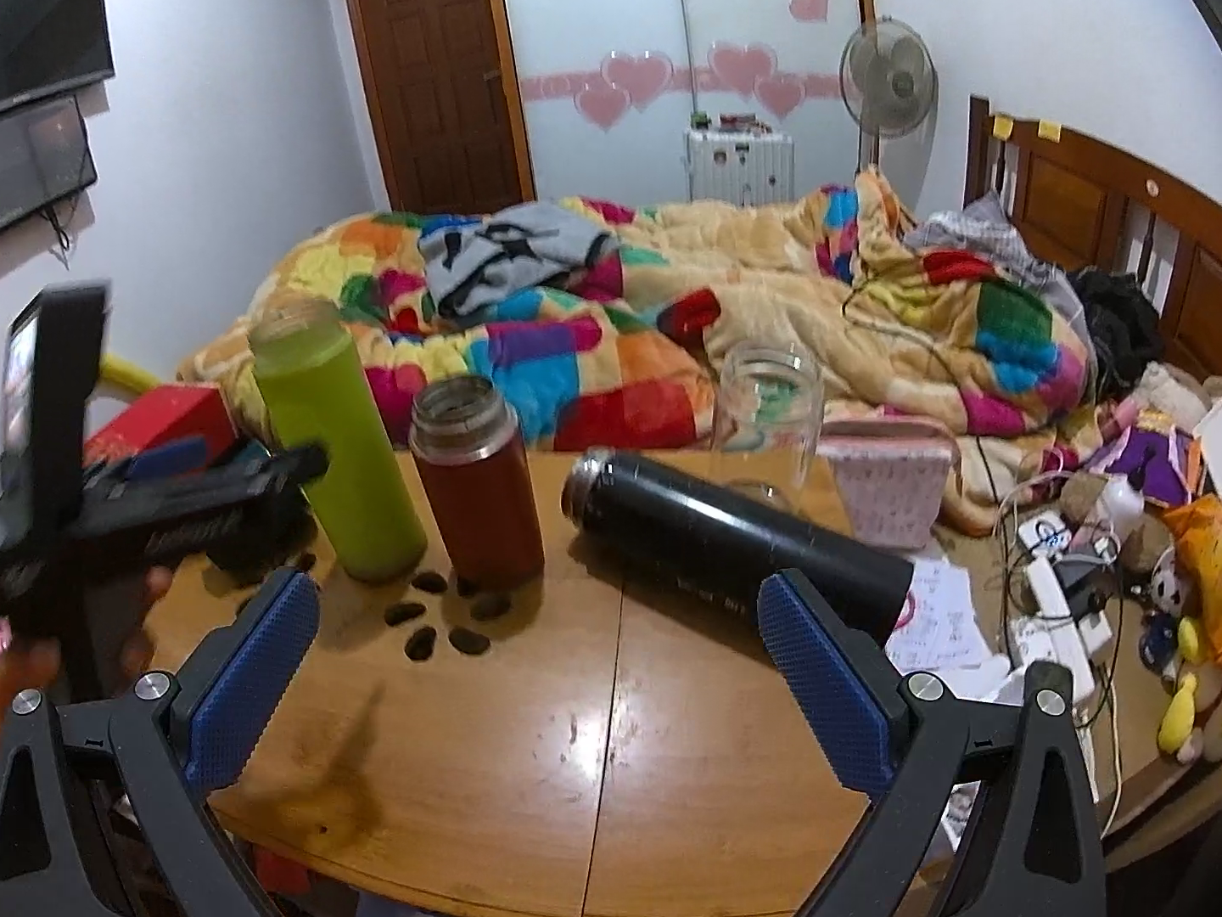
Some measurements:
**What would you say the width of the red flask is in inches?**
~2.3 in

